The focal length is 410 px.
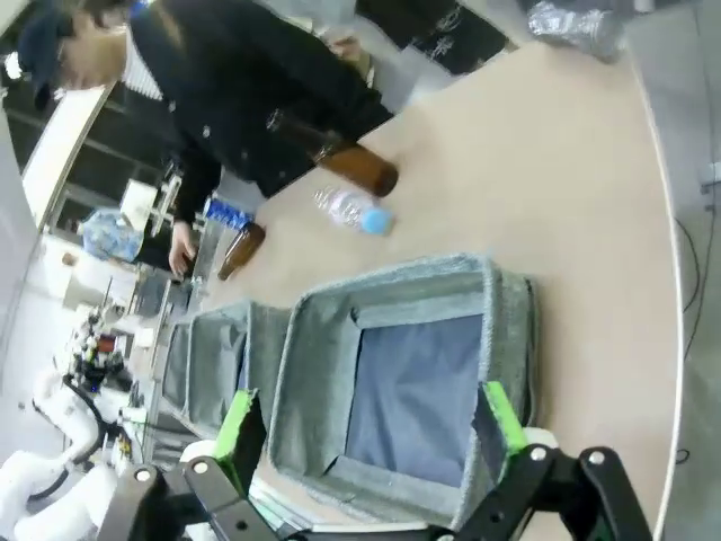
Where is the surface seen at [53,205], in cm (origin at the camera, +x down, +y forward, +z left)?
(-113.4, 493.7, 475.1)

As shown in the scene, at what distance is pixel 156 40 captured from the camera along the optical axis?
67.1 cm

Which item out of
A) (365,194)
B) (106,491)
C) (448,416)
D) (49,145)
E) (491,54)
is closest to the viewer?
(448,416)

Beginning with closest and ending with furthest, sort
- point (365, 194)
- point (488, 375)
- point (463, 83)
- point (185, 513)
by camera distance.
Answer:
point (185, 513)
point (488, 375)
point (463, 83)
point (365, 194)

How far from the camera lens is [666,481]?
0.197 meters

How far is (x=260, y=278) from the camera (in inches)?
33.96

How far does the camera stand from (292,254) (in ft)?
2.519

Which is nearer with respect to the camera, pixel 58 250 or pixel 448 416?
pixel 448 416

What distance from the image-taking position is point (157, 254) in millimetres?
4185

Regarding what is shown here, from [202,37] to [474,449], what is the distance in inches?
32.75

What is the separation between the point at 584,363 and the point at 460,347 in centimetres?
12.5

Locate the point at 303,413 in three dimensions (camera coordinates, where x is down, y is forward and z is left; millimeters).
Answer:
(166, 483, 71)

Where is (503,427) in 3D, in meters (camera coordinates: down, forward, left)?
(0.044, 0.111, -0.042)

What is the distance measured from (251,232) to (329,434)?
1.816 ft

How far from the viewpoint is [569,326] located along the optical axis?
0.302 meters

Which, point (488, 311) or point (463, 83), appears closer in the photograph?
point (488, 311)

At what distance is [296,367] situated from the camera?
49.0cm

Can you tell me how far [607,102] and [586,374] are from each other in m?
0.259

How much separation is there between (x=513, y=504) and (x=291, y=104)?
0.867 metres

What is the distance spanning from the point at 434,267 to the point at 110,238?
178.88 inches

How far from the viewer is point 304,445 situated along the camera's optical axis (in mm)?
468

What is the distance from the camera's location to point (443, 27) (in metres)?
1.220

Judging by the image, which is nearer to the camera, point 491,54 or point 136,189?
point 491,54
